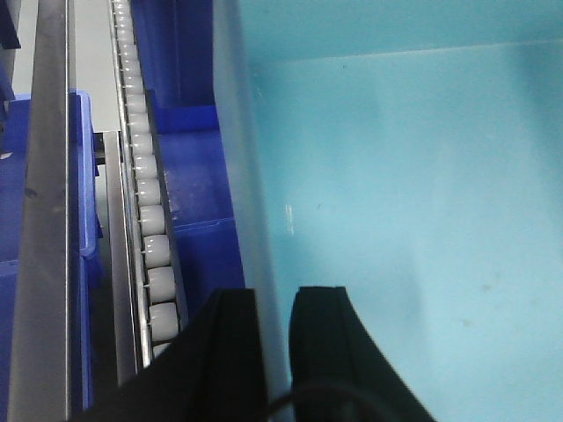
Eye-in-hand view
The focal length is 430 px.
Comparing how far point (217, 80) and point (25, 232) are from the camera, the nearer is point (217, 80).
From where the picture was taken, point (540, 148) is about 22.7 centimetres away.
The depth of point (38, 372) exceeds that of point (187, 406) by 23.0 centimetres.
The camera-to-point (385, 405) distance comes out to 7.1 centimetres.
